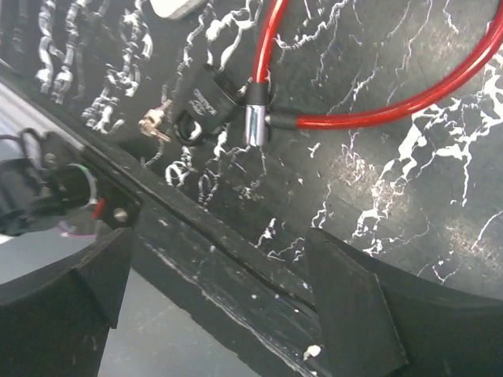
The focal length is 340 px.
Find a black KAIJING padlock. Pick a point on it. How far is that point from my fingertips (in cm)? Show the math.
Where the fingertips would meet: at (204, 232), depth ≈ 14.9 cm
Black KAIJING padlock: at (211, 97), depth ≈ 33.9 cm
Forward = object depth - fingertip depth = 33.9 - 14.9 = 19.0 cm
Right of the fingertips ≈ -0.3 cm
Down from the fingertips ≈ -11.1 cm
Distance = √(forward² + right² + down²) = √(19.0² + (-0.3)² + (-11.1)²) = 22.0 cm
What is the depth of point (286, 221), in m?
0.367
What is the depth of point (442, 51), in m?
0.266
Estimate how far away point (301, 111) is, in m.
0.329
